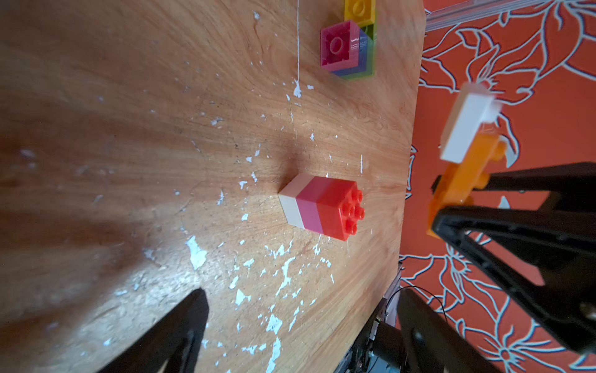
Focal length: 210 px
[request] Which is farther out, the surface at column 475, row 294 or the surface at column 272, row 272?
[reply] The surface at column 475, row 294
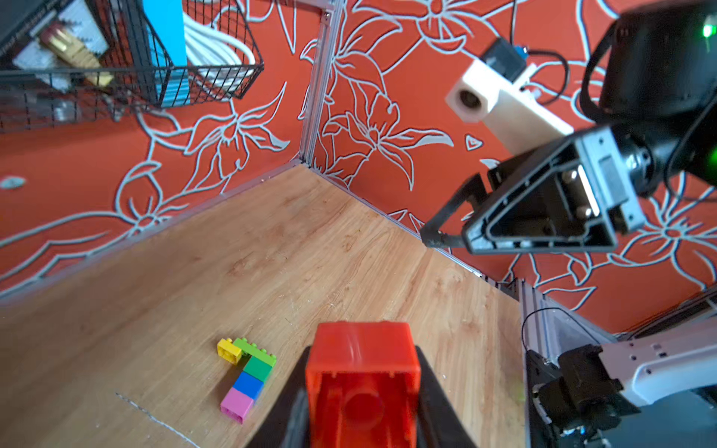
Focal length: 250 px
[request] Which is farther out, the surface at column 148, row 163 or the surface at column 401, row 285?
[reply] The surface at column 401, row 285
